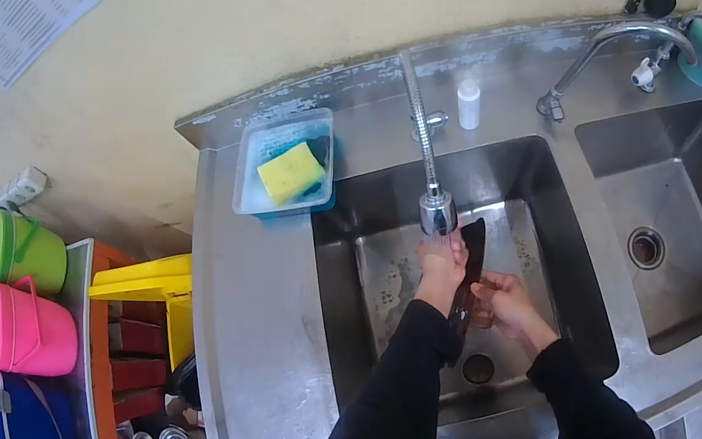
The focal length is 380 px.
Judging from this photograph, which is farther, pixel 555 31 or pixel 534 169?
pixel 534 169

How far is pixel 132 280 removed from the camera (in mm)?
725

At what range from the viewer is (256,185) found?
0.68 meters

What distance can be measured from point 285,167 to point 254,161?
3.56 inches

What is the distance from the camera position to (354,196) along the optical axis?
917mm

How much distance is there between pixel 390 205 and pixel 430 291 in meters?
0.62

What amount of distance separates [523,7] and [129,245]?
146.0cm

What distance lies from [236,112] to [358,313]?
20.74 inches

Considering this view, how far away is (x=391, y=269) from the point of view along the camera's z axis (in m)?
0.92

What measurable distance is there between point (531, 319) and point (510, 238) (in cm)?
47.4

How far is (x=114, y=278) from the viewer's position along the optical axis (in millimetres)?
737

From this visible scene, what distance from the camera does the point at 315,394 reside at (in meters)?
0.57

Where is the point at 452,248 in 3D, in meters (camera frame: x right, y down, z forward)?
(0.135, 0.040, 0.490)

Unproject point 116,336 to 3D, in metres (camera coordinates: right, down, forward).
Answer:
(-0.967, 0.479, 1.252)

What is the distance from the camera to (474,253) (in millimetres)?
543

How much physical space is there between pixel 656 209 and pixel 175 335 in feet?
4.76

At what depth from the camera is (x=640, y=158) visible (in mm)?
767

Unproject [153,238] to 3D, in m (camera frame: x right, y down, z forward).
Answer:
(-0.733, 0.080, 1.249)

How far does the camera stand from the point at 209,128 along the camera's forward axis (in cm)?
74.2
